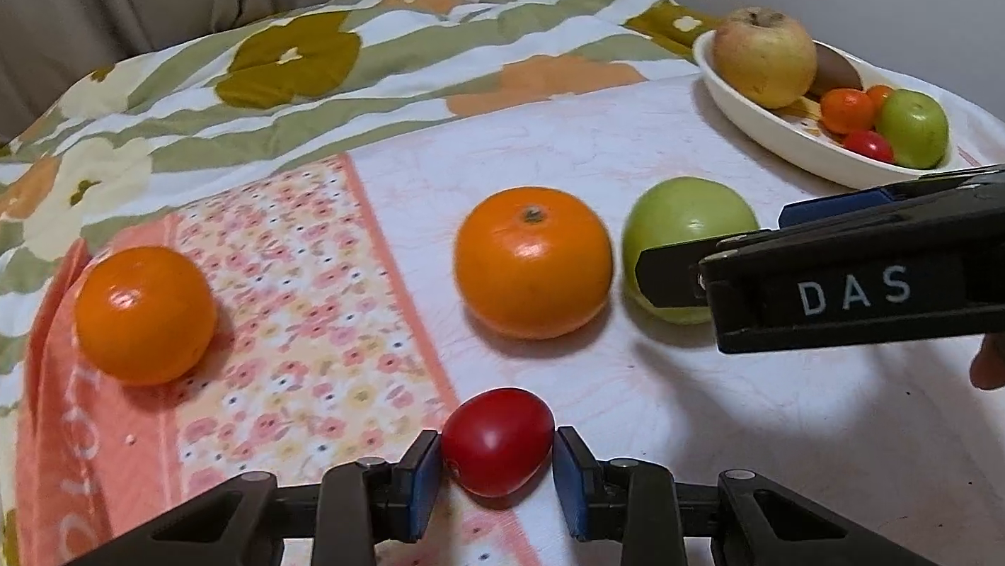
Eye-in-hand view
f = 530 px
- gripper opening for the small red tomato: 3.4 cm.
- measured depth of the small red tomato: 14.2 cm.
